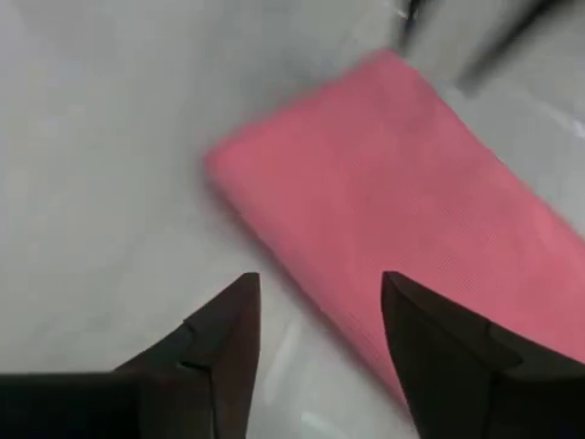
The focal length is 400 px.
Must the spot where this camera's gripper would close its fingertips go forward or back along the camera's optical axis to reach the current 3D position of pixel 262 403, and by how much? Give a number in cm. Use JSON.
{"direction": "forward", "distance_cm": 3.7}

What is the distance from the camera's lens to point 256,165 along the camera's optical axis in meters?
0.187

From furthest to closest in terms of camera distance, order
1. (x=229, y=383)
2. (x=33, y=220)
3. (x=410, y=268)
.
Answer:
1. (x=410, y=268)
2. (x=33, y=220)
3. (x=229, y=383)

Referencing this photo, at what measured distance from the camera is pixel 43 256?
0.459 feet

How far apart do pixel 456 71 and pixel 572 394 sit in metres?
0.276

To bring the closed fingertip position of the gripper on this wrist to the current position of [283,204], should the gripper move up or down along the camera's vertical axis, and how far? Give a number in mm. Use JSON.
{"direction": "up", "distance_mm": 26}

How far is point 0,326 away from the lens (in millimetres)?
127

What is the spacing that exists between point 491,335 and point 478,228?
0.165 m

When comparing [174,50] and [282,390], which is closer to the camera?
[282,390]

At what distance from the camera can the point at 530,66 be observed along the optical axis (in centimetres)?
31.8

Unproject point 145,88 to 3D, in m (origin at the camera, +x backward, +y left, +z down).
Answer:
(-0.183, 0.069, -0.061)

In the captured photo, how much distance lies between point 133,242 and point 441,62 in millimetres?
238

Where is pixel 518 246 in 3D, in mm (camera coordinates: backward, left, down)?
(-228, -129, 16)

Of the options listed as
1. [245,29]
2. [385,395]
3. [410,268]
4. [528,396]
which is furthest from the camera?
[245,29]

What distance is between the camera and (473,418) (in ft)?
0.210

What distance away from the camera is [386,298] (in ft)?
0.330

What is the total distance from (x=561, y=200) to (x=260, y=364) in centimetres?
22.8

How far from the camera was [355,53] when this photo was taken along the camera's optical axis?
248mm

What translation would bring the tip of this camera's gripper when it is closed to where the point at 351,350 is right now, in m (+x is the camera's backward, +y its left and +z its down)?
(-0.058, -0.017, 0.037)

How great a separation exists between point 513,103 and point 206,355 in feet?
0.995

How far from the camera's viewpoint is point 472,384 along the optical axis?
64 millimetres

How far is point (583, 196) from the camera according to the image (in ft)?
0.889

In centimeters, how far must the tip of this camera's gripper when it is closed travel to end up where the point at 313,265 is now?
6.7

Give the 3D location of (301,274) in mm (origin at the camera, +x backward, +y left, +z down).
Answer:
(-173, -4, 24)

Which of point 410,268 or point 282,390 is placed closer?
point 282,390

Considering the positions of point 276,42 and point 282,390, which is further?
point 276,42

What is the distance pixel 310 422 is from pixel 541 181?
0.219 m
